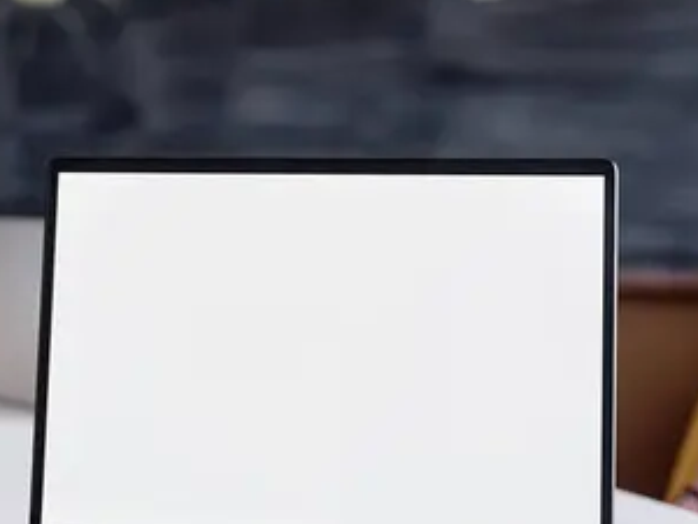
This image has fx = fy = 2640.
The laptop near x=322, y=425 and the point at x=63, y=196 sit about 0.19 m from each other.
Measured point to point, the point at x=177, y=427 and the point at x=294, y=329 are 0.08 m apart.
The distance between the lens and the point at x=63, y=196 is 1.44 m.
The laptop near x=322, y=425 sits 1.39 m from the camera.
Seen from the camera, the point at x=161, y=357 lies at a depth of 1.42 m.
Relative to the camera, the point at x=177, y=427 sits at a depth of 1.40 m.
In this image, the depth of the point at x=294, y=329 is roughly 1.41 m.
